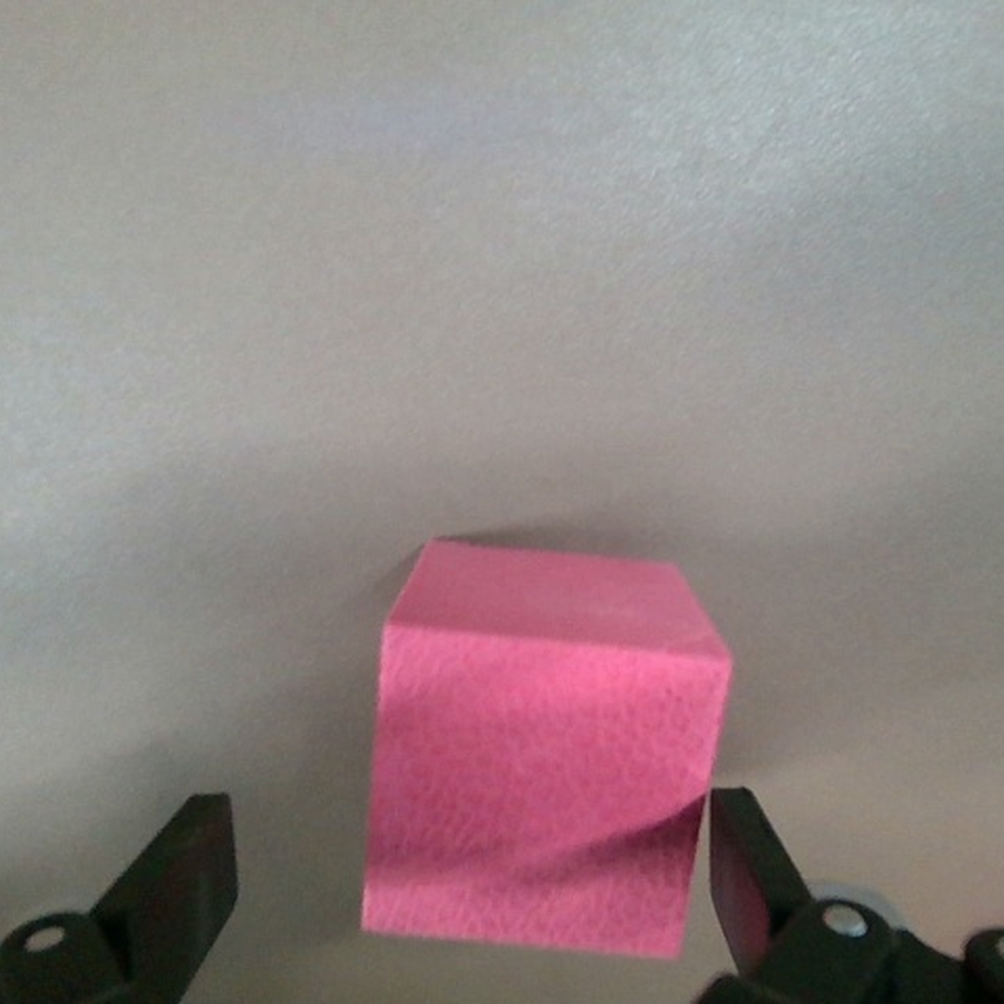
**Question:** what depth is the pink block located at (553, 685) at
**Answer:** Around 13 centimeters.

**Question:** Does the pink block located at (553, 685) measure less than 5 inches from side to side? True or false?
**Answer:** true

